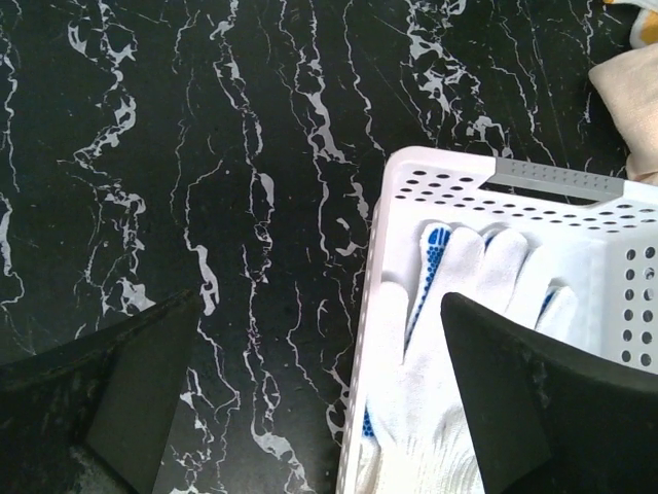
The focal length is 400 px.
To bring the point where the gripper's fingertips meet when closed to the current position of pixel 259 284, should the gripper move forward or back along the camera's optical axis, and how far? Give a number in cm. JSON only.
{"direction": "forward", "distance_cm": 15.3}

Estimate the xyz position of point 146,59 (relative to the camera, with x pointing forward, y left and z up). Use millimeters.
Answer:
(320, 140, 153)

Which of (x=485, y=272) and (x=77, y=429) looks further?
(x=485, y=272)

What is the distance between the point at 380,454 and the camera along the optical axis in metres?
0.28

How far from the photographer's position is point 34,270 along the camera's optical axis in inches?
11.61

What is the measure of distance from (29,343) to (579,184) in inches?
15.06

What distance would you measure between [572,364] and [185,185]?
0.937ft

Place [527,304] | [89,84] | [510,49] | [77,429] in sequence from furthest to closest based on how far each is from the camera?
1. [510,49]
2. [89,84]
3. [527,304]
4. [77,429]

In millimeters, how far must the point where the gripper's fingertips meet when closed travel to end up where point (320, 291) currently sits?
155

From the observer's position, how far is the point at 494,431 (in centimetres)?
10.5

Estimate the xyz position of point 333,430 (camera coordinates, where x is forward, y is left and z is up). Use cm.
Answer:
(29.2, -0.9, -13.1)

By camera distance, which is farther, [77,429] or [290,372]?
[290,372]

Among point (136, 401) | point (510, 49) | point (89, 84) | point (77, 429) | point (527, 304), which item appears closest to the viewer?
point (77, 429)

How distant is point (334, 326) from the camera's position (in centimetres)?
30.2

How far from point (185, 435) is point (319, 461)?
9.8cm

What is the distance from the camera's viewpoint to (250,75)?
0.32 meters

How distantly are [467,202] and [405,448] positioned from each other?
0.18 meters

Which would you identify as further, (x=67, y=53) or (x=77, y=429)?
(x=67, y=53)

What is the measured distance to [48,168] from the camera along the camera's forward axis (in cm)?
30.5

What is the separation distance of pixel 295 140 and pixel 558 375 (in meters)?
0.27

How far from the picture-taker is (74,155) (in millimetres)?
307

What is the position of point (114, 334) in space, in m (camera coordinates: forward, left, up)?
(0.099, 0.051, -0.021)

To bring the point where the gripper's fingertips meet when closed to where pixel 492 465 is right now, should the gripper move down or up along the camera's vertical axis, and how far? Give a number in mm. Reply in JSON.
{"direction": "down", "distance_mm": 38}

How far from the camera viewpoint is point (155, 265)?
30.0 centimetres

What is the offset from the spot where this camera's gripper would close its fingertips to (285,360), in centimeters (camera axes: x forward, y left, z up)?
(14.7, 2.6, -6.2)

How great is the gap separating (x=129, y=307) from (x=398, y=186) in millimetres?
212

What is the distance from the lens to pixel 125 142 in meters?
0.31
